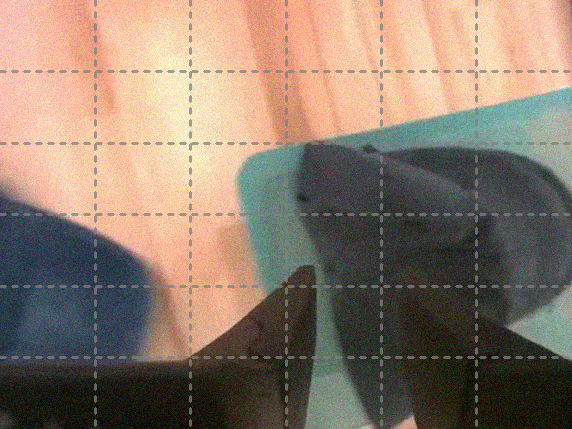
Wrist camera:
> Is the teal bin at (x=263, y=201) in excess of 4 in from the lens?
yep
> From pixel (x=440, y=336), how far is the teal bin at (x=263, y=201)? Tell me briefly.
Straight-line distance, pixel (x=440, y=336) to the teal bin at (x=263, y=201): 8.1 in.
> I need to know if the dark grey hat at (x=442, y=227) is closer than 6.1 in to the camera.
nope
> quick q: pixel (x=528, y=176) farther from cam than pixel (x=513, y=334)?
yep
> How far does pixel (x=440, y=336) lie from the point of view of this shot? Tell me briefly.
The photo places pixel (x=440, y=336) at a depth of 2.8 in.
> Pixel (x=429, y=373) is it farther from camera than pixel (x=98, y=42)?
nope
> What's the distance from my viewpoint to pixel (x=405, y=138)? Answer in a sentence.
Seen from the camera, pixel (x=405, y=138) lies at a depth of 10.7 in.
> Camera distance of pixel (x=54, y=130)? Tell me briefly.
The z-distance from the camera to pixel (x=54, y=130) is 12.1 in.
